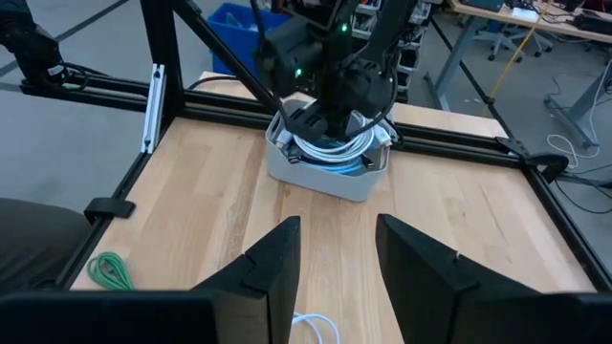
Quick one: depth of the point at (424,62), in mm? 2940 mm.
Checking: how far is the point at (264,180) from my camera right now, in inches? 20.6 in.
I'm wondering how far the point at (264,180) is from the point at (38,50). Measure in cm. 44.4 cm.
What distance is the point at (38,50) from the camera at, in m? 0.515 m.
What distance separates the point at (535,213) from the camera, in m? 0.559 m.
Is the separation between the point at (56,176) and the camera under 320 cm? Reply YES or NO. YES.
